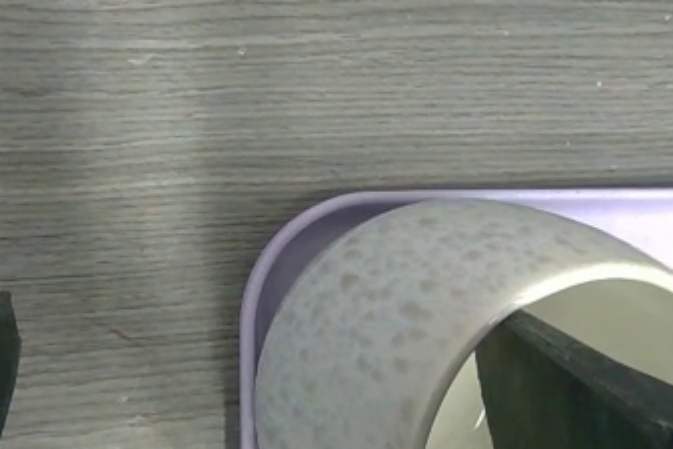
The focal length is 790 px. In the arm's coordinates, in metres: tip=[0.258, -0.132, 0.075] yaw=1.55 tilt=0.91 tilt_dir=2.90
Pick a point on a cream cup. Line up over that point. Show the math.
Cream cup: at (386, 382)
Where the gripper would land: (185, 287)
Error right in the image ≈ 0.020 m
Error up in the image ≈ -0.011 m
Image right, in the arm's axes = (cos(yaw), sin(yaw)) = (cos(1.55), sin(1.55)) = (0.021, 1.000)
Image up, in the arm's axes = (-sin(yaw), cos(yaw)) = (-1.000, 0.021)
Move = error right × image right + error up × image up = 0.020 × (0.021, 1.000) + (-0.011) × (-1.000, 0.021) = (0.011, 0.020) m
Goal = tip + move = (0.258, -0.132) + (0.011, 0.020) = (0.269, -0.112) m
Length of the move = √(0.011² + 0.020²) = 0.023 m
Already lined up (within 0.02 m)? 0.023 ≥ 0.02, so no
